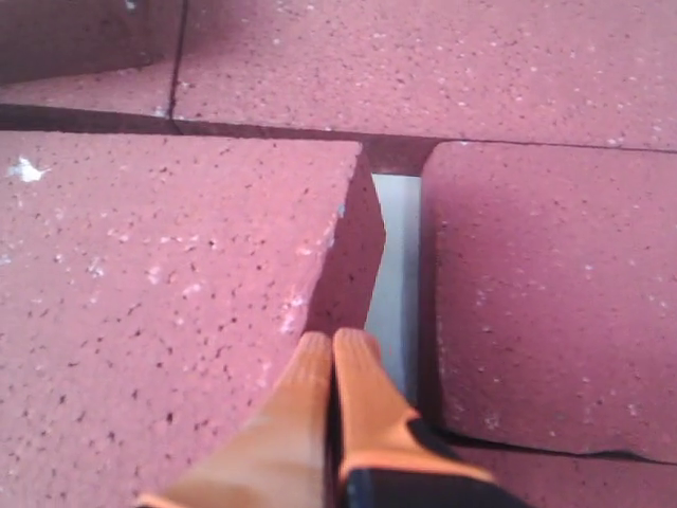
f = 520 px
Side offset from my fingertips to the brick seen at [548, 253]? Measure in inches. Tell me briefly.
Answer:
Probably 3.3 inches right.
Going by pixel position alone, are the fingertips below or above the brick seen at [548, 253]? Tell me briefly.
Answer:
In the picture, the fingertips are below the brick seen at [548, 253].
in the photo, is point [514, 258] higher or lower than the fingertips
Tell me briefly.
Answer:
Point [514, 258] is higher in the photo.
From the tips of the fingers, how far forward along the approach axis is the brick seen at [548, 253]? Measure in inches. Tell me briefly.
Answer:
Still 3.4 inches.
